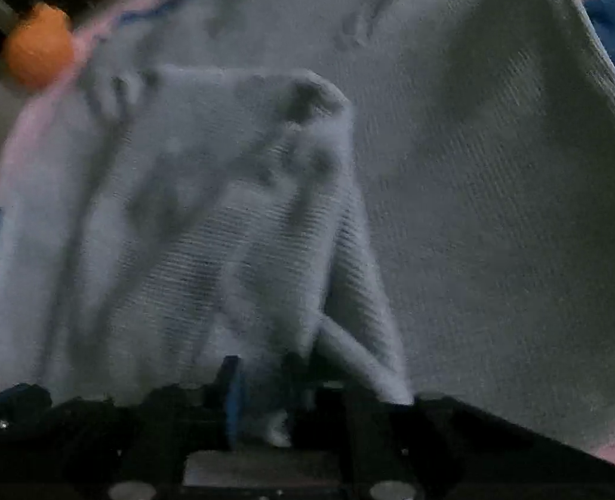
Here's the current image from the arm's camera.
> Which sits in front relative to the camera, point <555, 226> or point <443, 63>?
point <555, 226>
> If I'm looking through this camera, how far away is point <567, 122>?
6.4 inches
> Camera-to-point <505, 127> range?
7.0 inches
